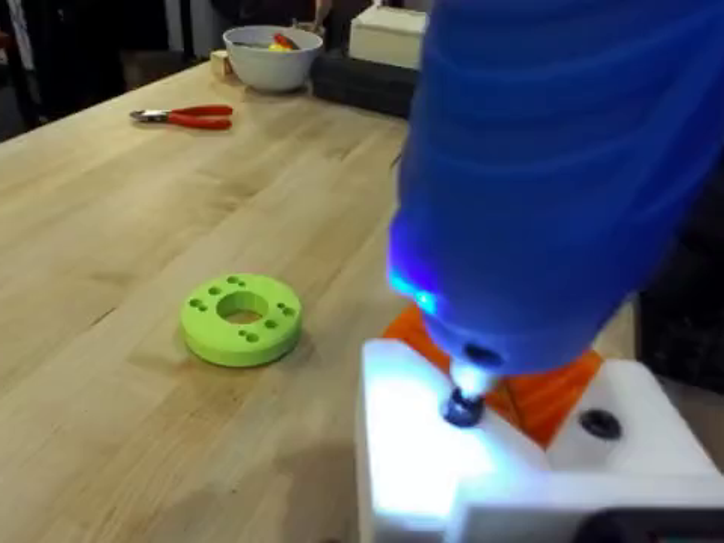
What's the straight distance from the wood mid-table seen at (239, 317) over to the spot at pixel (359, 299)? Measure in inches. Number only.
4.0
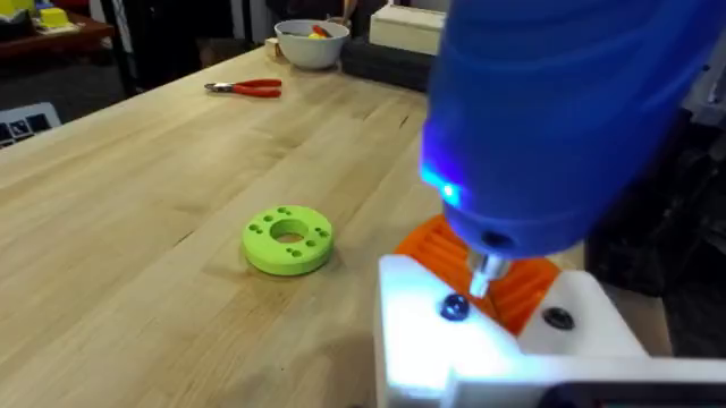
What's the straight distance from the spot at pixel (24, 87) over to the spot at pixel (293, 274)? Measure in inches. Number only.
129.2
